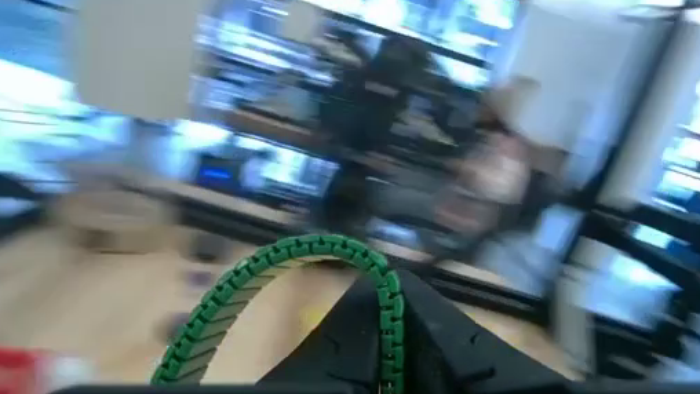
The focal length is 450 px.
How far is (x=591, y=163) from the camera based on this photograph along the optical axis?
0.662m

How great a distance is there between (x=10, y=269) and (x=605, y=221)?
2.484ft

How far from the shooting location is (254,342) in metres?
0.452

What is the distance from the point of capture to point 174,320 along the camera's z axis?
448 millimetres

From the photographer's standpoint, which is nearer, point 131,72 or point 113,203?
point 131,72

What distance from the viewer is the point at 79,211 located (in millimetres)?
540

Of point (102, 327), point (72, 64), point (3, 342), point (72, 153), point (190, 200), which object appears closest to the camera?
point (3, 342)

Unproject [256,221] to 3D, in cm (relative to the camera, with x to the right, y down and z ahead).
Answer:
(-15.4, 4.0, 73.7)

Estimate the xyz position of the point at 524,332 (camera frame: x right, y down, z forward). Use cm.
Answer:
(26.3, 20.5, 66.5)

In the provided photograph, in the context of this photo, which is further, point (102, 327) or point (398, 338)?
point (102, 327)

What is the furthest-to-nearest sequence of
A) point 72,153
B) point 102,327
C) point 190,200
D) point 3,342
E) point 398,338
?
1. point 190,200
2. point 72,153
3. point 102,327
4. point 3,342
5. point 398,338

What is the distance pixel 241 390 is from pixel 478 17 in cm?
259.5

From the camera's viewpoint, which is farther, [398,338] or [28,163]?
[28,163]

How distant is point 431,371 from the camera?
6.9 cm

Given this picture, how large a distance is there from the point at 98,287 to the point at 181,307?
0.287 ft

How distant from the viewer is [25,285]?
42.8cm

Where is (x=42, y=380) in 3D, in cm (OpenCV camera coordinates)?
(-20.6, 12.3, 28.9)

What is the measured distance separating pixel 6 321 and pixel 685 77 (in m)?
0.821

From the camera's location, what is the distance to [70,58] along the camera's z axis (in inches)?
18.16

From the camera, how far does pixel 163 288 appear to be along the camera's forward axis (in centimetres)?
49.7

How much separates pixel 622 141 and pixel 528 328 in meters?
0.309

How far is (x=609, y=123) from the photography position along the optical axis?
649 millimetres

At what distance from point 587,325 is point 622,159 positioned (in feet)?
0.927
